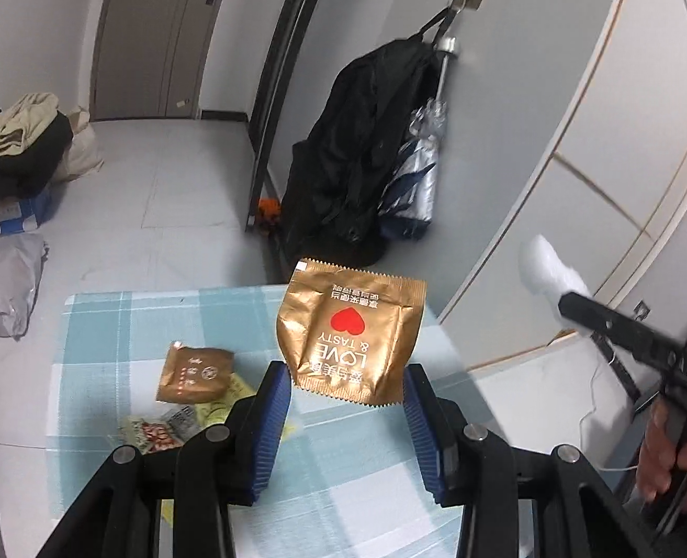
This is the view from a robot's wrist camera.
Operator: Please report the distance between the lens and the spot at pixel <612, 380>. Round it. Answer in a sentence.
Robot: The spot at pixel <612, 380> has a depth from the camera of 119 centimetres.
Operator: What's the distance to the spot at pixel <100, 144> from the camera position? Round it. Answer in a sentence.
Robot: Looking through the camera, the spot at pixel <100, 144> is about 130 centimetres away.
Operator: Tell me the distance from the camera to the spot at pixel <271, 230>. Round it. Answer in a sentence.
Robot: Along the camera's viewing axis, the spot at pixel <271, 230> is 106 centimetres out.
